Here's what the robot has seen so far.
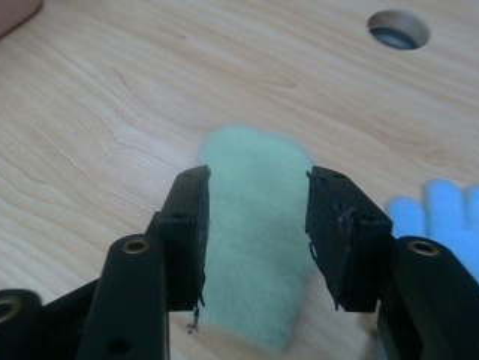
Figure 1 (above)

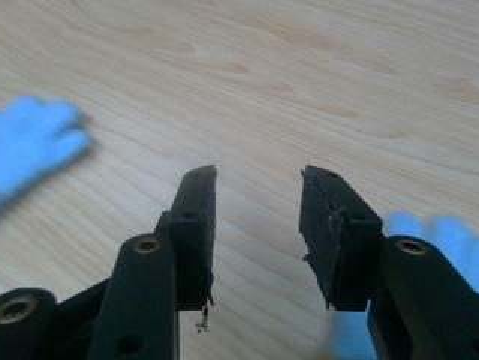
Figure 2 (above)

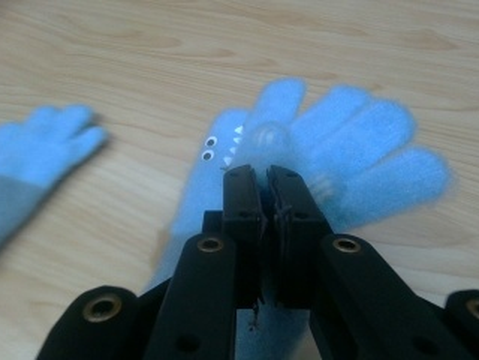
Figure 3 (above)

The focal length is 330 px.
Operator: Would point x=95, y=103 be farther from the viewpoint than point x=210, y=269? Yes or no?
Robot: Yes
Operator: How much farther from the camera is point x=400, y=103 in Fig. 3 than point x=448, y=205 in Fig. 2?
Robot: 43 millimeters
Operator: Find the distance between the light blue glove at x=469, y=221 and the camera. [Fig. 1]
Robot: 184 millimeters
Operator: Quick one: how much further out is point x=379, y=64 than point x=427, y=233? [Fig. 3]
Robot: 72 millimeters
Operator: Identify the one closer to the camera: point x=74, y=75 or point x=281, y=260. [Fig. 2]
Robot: Point x=281, y=260
